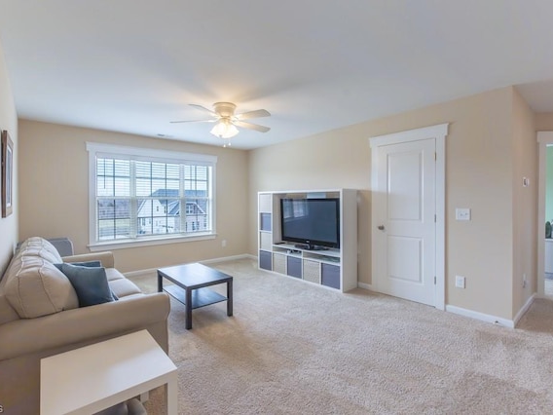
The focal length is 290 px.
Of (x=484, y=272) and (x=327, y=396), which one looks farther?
(x=484, y=272)

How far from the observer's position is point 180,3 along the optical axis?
167 cm

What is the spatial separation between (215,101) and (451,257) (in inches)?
126

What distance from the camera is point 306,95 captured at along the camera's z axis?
3.13m

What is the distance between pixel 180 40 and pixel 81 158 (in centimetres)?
329

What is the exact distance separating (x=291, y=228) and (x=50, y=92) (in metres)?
3.60

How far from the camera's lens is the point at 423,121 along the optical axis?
357 cm

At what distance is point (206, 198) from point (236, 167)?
0.95 metres

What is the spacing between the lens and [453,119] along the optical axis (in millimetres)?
3320

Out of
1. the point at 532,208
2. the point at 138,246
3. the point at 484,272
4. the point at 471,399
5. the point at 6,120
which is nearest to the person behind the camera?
the point at 471,399

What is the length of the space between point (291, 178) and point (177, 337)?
3.42 metres

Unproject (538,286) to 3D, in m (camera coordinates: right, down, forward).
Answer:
(3.46, 1.05, 3.90)

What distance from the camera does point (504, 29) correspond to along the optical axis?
1.97m

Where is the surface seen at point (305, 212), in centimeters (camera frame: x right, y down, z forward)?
(45, 9, 464)

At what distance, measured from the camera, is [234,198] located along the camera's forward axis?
6.22m

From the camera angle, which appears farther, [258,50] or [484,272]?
[484,272]

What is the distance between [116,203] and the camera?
4.73 metres

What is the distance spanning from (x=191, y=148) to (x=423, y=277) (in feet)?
14.5

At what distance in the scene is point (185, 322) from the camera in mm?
2969

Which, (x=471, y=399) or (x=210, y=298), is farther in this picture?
(x=210, y=298)

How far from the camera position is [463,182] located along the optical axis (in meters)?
3.24

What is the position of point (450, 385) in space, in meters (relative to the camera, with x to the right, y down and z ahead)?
(1.22, 1.25, 2.06)

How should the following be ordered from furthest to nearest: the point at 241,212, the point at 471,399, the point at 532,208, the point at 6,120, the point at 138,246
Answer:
the point at 241,212 → the point at 138,246 → the point at 532,208 → the point at 6,120 → the point at 471,399
